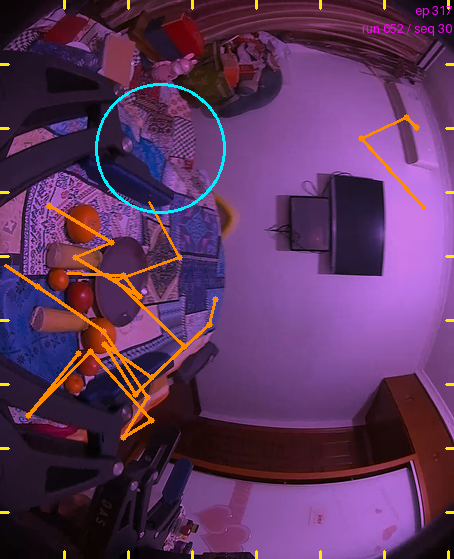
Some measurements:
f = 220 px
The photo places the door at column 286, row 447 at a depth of one hundred sixty-three centimetres.
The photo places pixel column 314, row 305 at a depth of one hundred sixty centimetres.
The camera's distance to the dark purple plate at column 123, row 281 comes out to forty-four centimetres.
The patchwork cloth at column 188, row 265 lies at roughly seventy-three centimetres from the camera.
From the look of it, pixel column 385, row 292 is one hundred forty-one centimetres from the camera.
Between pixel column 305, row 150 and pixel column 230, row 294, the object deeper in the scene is pixel column 230, row 294.
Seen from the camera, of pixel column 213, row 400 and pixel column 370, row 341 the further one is pixel column 213, row 400.
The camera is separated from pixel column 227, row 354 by one hundred ninety-one centimetres.
